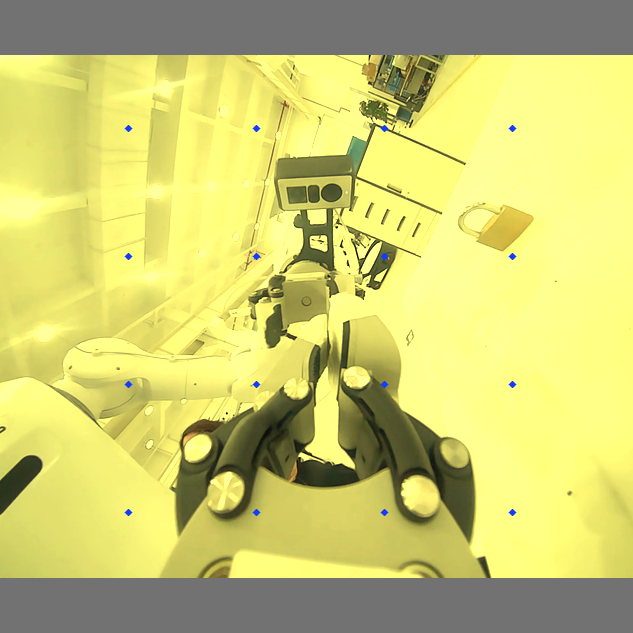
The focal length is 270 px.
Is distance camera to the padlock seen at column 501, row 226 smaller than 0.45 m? Yep
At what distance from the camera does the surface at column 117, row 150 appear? 2.97 m, roughly.
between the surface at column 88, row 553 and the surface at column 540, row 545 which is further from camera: That's the surface at column 88, row 553.
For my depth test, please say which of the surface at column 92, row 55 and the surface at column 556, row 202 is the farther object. The surface at column 92, row 55 is farther.
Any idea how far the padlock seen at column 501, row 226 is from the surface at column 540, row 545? Best guess: 0.27 m.
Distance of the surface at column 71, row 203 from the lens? I'd estimate 2.78 m.
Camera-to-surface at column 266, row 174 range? Estimated at 6.14 m.
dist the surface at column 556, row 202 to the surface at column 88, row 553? I get 0.59 m.
